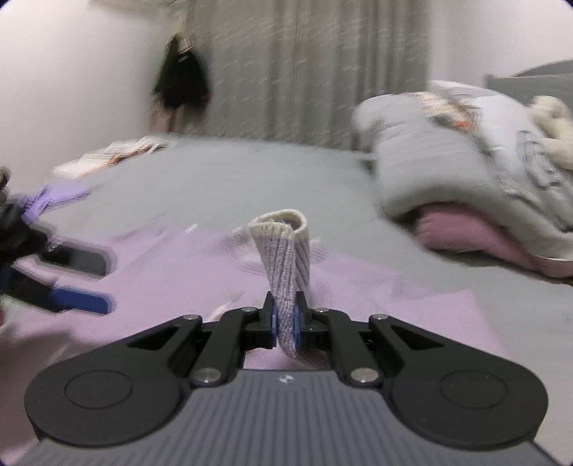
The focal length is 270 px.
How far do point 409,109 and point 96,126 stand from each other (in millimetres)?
2100

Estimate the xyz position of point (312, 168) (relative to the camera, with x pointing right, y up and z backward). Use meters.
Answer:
(0.081, 0.230, -0.900)

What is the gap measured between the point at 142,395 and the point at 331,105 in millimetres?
2338

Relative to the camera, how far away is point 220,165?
85.7cm

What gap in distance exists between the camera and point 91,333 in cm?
20.6

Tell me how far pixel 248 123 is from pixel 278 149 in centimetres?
127.7

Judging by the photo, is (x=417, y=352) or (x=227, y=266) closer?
(x=417, y=352)

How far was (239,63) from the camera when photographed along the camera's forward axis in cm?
202.8

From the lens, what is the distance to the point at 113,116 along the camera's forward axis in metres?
1.68

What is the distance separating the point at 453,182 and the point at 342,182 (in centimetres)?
39.7

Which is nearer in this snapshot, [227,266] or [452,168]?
[227,266]

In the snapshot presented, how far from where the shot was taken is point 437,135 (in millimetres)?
477

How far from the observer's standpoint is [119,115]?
5.679 ft

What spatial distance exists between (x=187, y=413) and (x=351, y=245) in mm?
413

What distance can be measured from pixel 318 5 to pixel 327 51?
0.47 m

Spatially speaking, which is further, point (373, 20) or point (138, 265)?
point (373, 20)

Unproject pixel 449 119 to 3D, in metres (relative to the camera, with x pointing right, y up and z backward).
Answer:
(0.364, 0.260, -0.483)

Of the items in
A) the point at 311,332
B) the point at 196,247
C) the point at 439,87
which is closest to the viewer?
the point at 311,332

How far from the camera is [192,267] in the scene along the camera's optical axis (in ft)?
1.06

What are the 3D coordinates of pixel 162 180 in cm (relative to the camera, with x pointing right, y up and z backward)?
(-36.1, 15.6, -69.5)

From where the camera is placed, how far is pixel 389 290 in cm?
31.0

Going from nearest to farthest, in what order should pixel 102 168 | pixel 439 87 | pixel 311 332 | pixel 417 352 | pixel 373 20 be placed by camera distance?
pixel 417 352 < pixel 311 332 < pixel 439 87 < pixel 102 168 < pixel 373 20

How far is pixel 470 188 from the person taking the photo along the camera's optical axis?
377 millimetres
